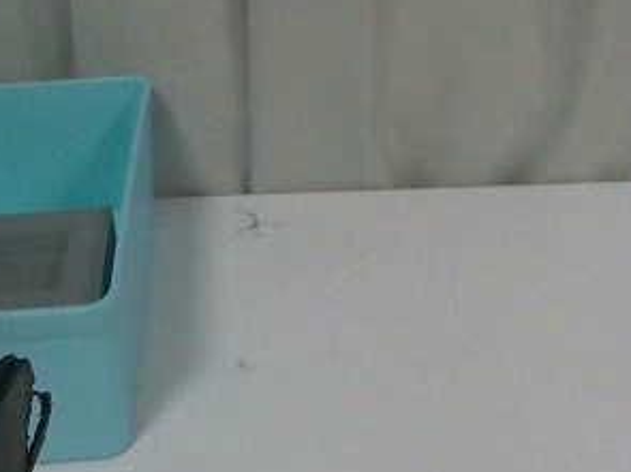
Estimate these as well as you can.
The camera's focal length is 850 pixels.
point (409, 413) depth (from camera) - 450 millimeters
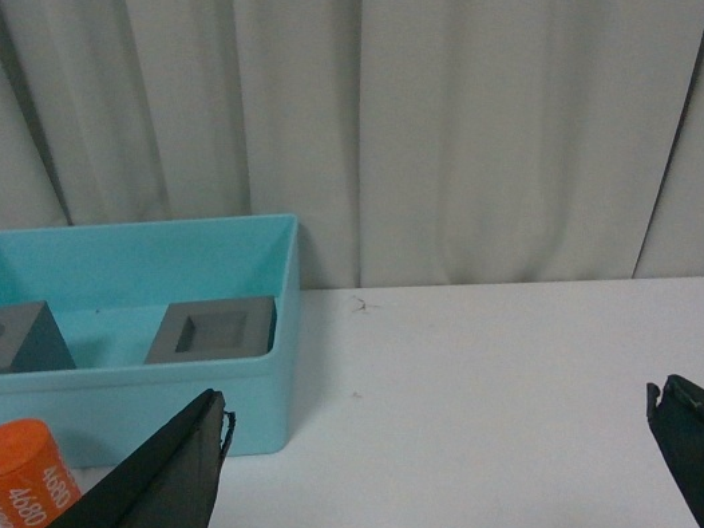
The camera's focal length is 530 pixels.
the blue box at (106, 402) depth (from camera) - 371 millimeters
